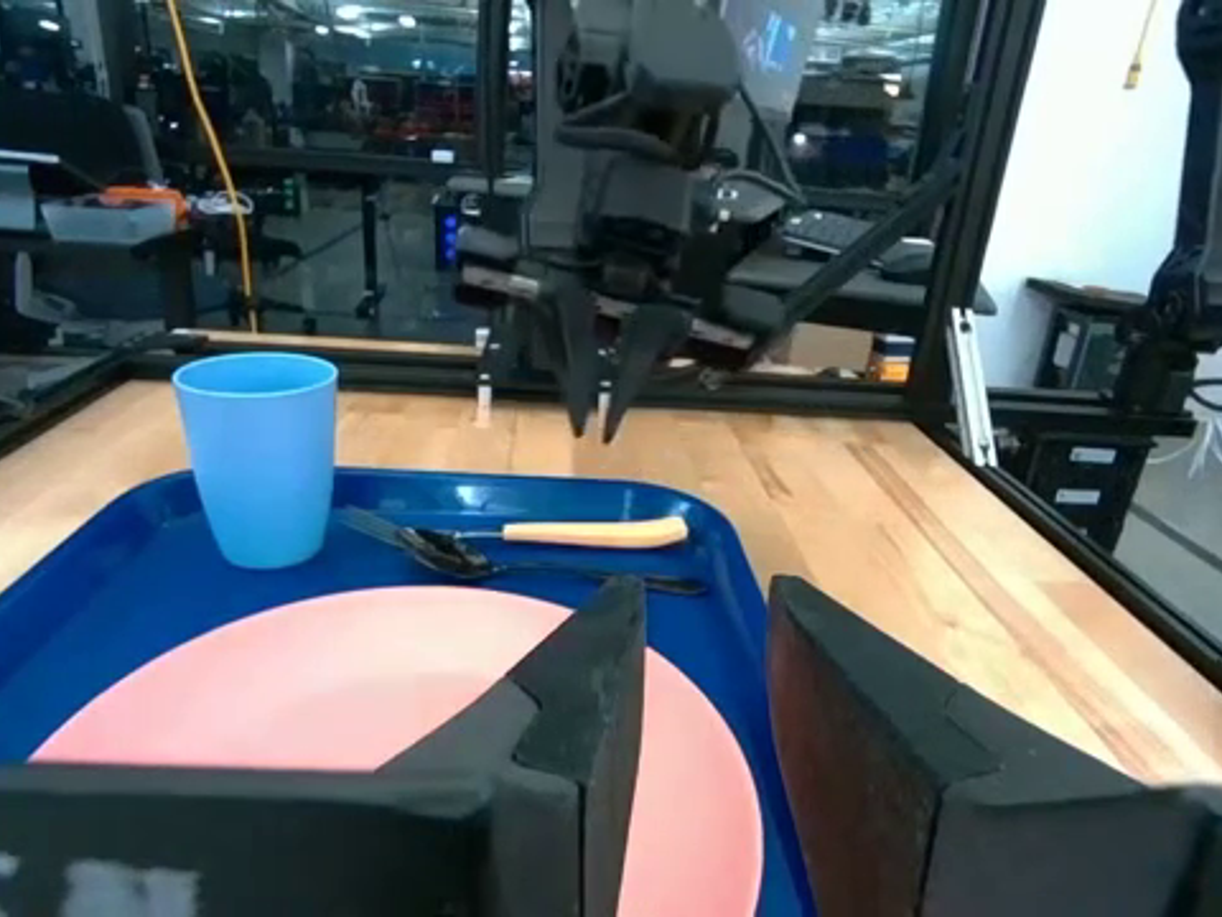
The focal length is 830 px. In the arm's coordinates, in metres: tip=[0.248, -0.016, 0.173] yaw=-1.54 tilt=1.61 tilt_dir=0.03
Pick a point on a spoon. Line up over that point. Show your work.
Spoon: at (416, 541)
Where the gripper would land: below the image
Error right in the image ≈ -0.117 m
Error up in the image ≈ 0.336 m
Image right, in the arm's axes = (cos(yaw), sin(yaw)) = (cos(-1.54), sin(-1.54)) = (0.031, -1.000)
Image up, in the arm's axes = (-sin(yaw), cos(yaw)) = (1.000, 0.031)
Move = error right * image right + error up * image up = -0.117 * (0.031, -1.000) + 0.336 * (1.000, 0.031) = (0.332, 0.127) m
New position = tip + move = (0.248, -0.016) + (0.332, 0.127) = (0.580, 0.111) m
Distance to move = sqrt(0.332^2 + 0.127^2) = 0.355 m
Lined up to begin with (within 0.02 m)? 0.355 >= 0.02, so no
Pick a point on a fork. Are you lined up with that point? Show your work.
Fork: at (599, 533)
Where the gripper would land: below the image
Error right in the image ≈ -0.013 m
Error up in the image ≈ 0.367 m
Image right, in the arm's axes = (cos(yaw), sin(yaw)) = (cos(-1.54), sin(-1.54)) = (0.031, -1.000)
Image up, in the arm's axes = (-sin(yaw), cos(yaw)) = (1.000, 0.031)
Move = error right * image right + error up * image up = -0.013 * (0.031, -1.000) + 0.367 * (1.000, 0.031) = (0.367, 0.024) m
New position = tip + move = (0.248, -0.016) + (0.367, 0.024) = (0.615, 0.008) m
Distance to move = sqrt(0.367^2 + 0.024^2) = 0.368 m
Lined up (within 0.02 m)? 0.368 >= 0.02, so no
